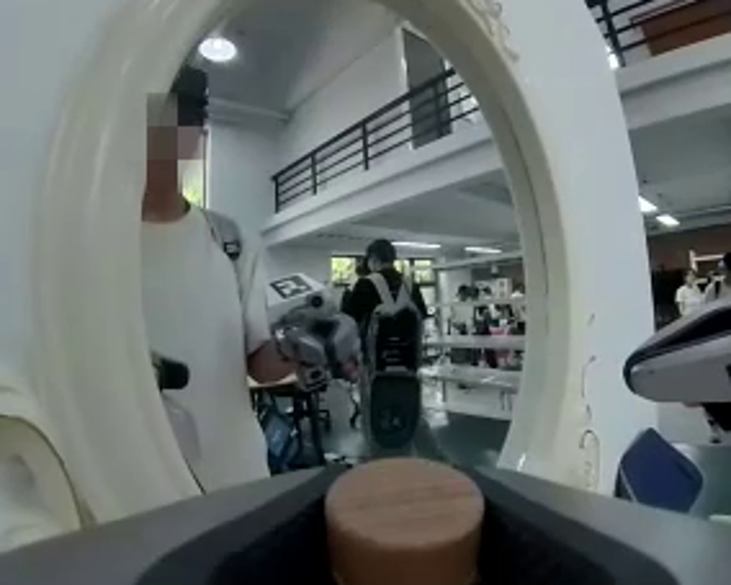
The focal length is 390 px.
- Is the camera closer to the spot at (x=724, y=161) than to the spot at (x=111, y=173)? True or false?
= false
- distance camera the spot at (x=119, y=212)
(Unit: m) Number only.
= 0.157
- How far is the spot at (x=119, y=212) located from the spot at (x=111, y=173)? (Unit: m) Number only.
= 0.018
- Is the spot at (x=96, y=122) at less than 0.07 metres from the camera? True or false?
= false
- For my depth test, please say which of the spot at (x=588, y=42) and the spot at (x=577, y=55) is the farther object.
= spot at (x=588, y=42)
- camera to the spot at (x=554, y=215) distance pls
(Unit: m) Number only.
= 0.457
